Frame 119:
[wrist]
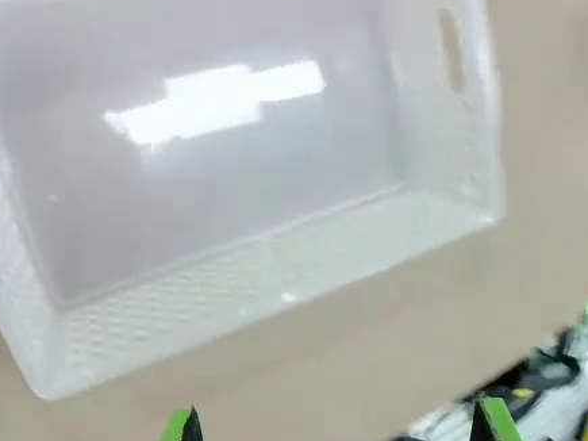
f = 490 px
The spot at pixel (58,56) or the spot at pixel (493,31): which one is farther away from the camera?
The spot at pixel (493,31).
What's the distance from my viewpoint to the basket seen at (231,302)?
25.0 cm.
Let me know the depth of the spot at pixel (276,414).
34.5 cm.
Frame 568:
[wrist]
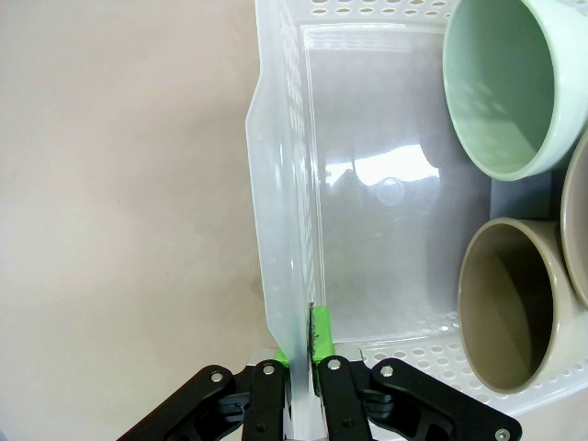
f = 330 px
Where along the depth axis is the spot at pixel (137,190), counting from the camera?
17.8 cm.
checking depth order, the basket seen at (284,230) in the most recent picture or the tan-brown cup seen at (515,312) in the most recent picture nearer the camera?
The basket.
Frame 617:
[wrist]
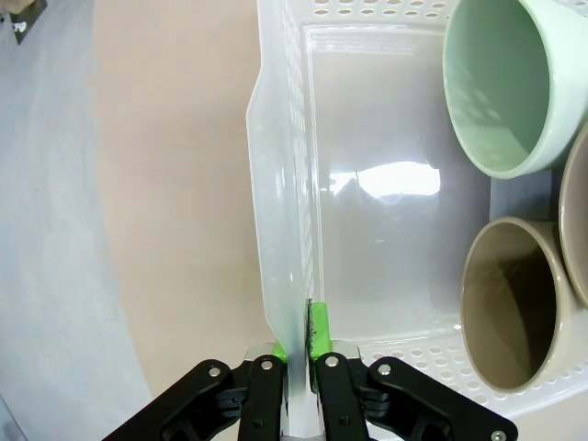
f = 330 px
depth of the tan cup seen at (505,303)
15.9 cm.
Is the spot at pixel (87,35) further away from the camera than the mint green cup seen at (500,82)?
Yes.
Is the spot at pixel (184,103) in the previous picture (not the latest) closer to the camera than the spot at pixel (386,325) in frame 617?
Yes.
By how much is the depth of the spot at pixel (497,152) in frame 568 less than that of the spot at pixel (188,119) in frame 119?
15.1 cm.
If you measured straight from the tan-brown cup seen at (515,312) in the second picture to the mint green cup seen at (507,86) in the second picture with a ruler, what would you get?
12.3 cm.
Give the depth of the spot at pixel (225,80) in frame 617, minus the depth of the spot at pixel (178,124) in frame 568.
2.7 cm.
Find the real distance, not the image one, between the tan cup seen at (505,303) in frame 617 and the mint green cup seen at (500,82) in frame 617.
12.1 cm.
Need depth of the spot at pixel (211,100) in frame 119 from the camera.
27.9 cm.
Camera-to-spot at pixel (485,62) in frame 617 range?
13.7 cm.
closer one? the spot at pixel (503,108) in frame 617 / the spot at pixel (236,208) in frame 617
The spot at pixel (503,108) in frame 617.
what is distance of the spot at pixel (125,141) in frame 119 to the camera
26.5 cm.
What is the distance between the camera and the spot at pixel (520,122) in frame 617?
13.5 cm.
